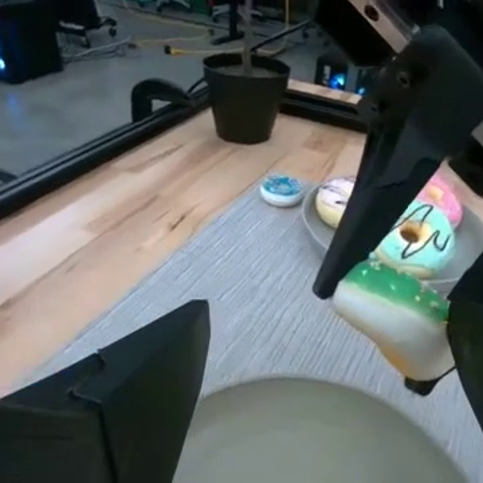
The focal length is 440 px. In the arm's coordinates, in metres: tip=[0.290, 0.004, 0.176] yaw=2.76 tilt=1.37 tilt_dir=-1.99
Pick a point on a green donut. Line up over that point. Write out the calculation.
Green donut: pixel (399, 298)
Going straight down, the gripper lands: below the image
Error right in the image ~ 0.019 m
Error up in the image ~ 0.007 m
Image right, in the arm's axes = (cos(yaw), sin(yaw)) = (cos(2.76), sin(2.76)) = (-0.928, 0.372)
Image up, in the arm's axes = (-sin(yaw), cos(yaw)) = (-0.372, -0.928)
Move = error right * image right + error up * image up = 0.019 * (-0.928, 0.372) + 0.007 * (-0.372, -0.928) = (-0.020, 0.001) m
Goal = tip + move = (0.290, 0.004) + (-0.020, 0.001) = (0.270, 0.005) m
Distance to move = sqrt((-0.020)**2 + 0.001**2) = 0.02002 m
Lined up already (within 0.02 m)? 0.02002 >= 0.02, so no
